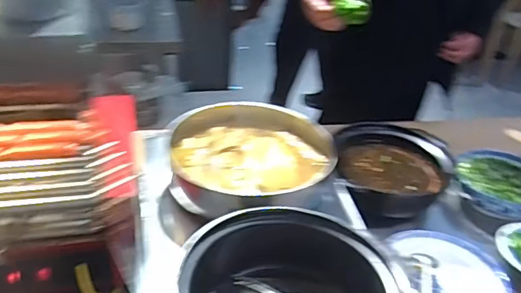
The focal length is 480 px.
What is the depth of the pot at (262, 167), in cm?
87.3
